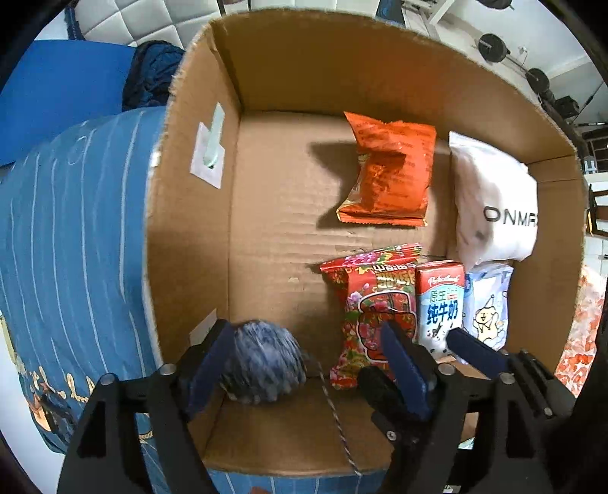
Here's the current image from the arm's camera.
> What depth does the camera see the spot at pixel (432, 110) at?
148 millimeters
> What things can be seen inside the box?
Inside are an orange packet, a white package with black letters, a red packet, a small milk carton, a blue and white pack with a cartoon animal, and a grey ball of yarn.
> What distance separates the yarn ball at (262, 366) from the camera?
149 millimeters
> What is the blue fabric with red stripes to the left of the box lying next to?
The blue fabric has pale, whitish stripes rather than red ones, and it lies right beside the box.
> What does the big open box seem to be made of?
It seems to be made of brown cardboard.
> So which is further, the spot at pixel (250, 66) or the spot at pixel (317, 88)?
The spot at pixel (317, 88)
